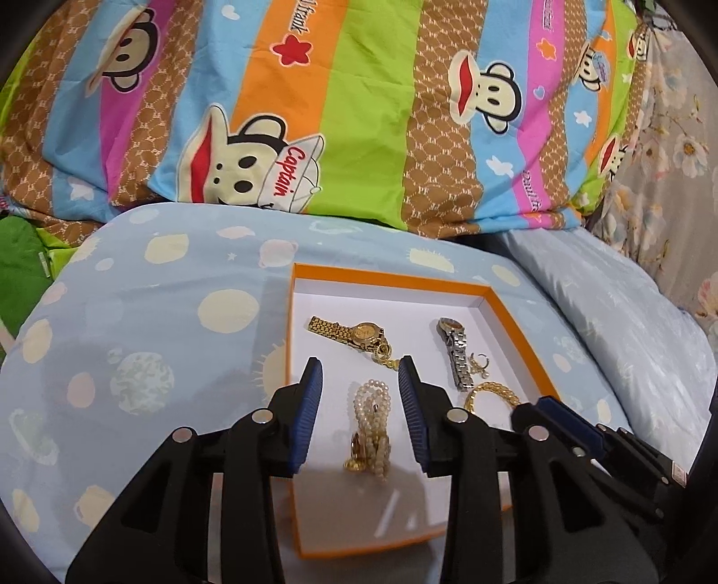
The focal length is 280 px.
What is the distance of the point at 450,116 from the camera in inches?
16.97

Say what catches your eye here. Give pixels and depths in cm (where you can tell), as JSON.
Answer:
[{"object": "orange-rimmed white box", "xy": [503, 314], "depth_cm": 25.4}, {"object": "blue planet-print pillow", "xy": [157, 324], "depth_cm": 17.3}, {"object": "pale blue pillow", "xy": [628, 324]}, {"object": "pearl bracelet", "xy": [370, 427]}, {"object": "silver watch", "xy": [457, 355], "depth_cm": 21.8}, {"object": "gold watch", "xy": [355, 335], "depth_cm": 21.1}]

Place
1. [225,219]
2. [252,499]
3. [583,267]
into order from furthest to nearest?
1. [583,267]
2. [225,219]
3. [252,499]

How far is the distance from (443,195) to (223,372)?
1.283 feet

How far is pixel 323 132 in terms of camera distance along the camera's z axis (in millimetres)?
363

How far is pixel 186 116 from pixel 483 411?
1.717ft

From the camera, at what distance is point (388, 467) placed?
14.1 cm

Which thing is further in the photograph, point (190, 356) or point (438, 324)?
point (438, 324)

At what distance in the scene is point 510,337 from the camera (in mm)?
240

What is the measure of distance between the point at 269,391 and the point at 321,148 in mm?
344

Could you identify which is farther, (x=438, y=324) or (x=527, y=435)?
(x=438, y=324)

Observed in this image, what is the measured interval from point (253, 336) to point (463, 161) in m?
0.451

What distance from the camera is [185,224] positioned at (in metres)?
0.275

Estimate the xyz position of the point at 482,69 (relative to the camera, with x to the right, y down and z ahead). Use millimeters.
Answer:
(264, -474, 403)

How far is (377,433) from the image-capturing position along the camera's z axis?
0.497ft

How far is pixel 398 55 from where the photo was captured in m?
0.361

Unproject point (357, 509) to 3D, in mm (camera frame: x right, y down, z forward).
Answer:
(-1, 120, 118)

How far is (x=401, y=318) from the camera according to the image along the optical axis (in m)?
0.249
